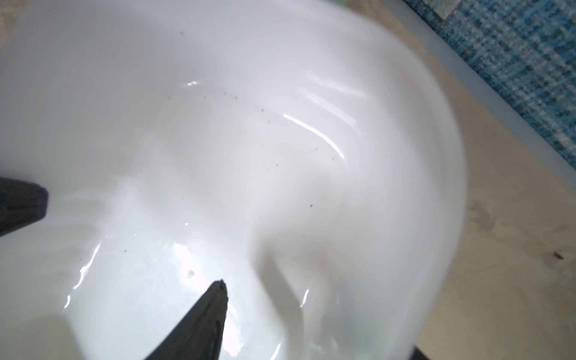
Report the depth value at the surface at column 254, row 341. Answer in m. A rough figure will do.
about 0.13 metres
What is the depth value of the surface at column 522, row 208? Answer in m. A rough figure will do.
about 0.18 metres
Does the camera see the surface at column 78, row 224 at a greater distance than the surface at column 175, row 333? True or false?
true
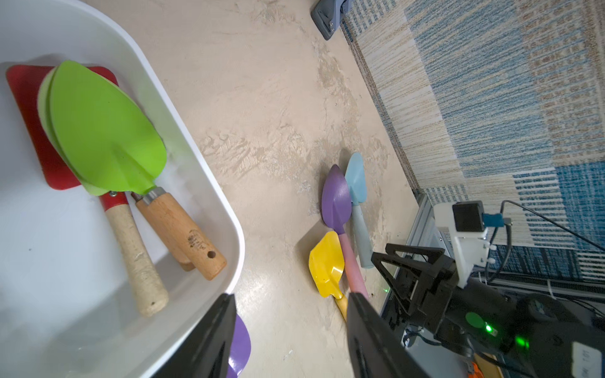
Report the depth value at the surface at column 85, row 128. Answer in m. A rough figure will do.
about 0.16 metres
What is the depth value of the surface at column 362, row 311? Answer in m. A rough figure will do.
about 0.08 metres
